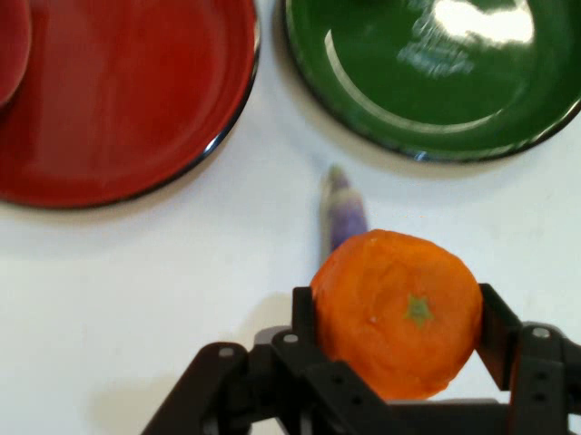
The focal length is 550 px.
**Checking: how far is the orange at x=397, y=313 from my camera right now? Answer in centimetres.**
15.8

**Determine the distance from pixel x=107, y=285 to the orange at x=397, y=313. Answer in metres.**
0.252

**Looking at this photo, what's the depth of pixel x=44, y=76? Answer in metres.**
0.386

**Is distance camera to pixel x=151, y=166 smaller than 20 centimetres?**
no

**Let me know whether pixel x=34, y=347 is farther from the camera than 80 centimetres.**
no

